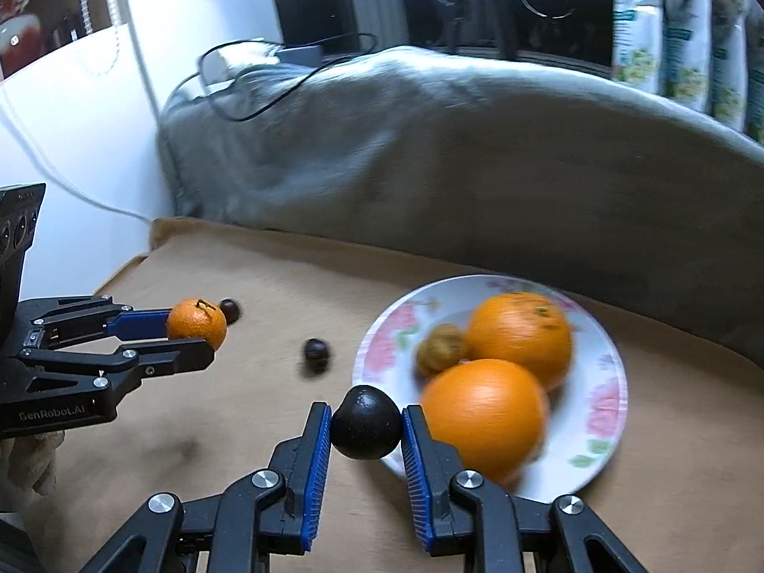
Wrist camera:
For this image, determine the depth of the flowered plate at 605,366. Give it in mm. 185 millimeters
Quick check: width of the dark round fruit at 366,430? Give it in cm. 2.4 centimeters
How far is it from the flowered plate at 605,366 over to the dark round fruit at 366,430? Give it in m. 0.177 meters
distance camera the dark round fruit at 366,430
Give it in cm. 11.1 centimeters
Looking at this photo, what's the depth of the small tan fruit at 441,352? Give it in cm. 19.4 centimeters
